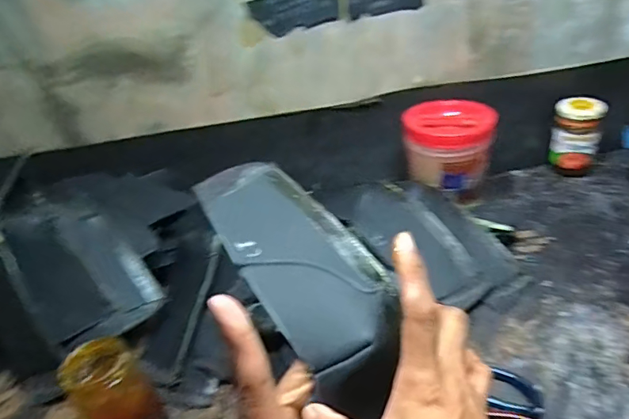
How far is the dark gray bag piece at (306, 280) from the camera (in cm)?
32.8
